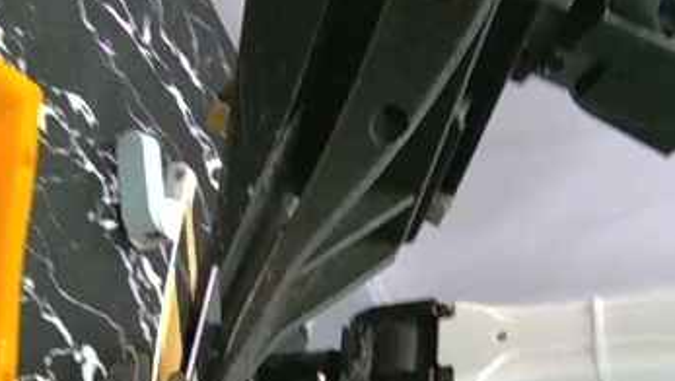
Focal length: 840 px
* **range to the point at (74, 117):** 47.6 cm
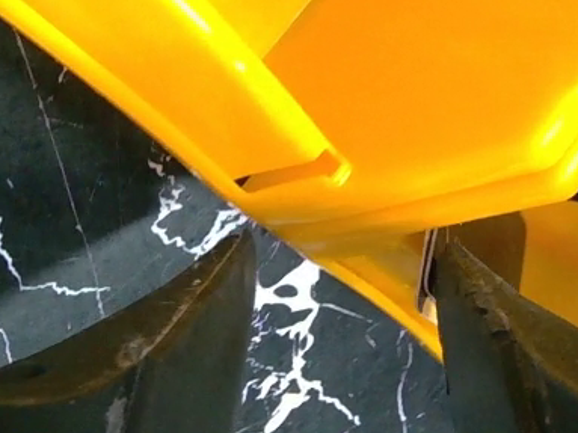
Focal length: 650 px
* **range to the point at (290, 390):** 22.8 cm
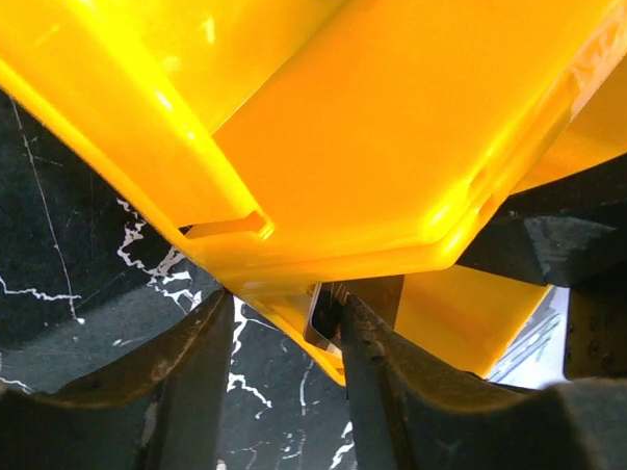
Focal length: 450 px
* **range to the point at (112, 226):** 13.3 cm
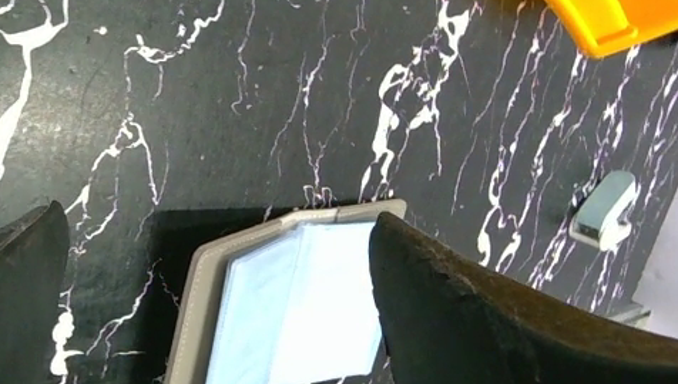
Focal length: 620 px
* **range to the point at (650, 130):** 61.2 cm
